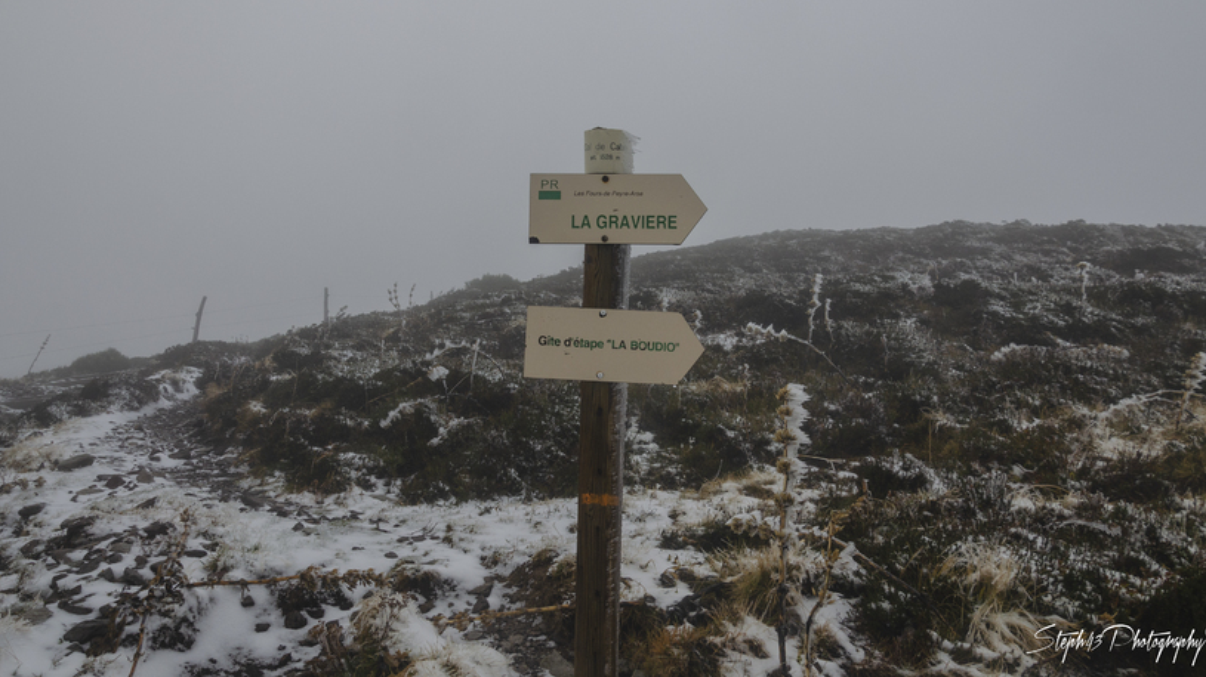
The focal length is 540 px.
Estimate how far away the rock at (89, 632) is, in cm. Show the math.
Edge pixels: (64, 640), (109, 621)
True size ~ 34.3 cm
Size in the image = sqrt((109 - 64)**2 + (640 - 621)**2) = 49 px
Depth = focal length * true size / size in the image = 540 * 34.3 / 49 = 378.0 cm
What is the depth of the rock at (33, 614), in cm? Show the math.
Edge pixels: (11, 615), (51, 611)
True size ~ 29.7 cm
Size in the image = sqrt((51 - 11)**2 + (615 - 611)**2) = 40 px
Depth = focal length * true size / size in the image = 540 * 29.7 / 40 = 400.9 cm
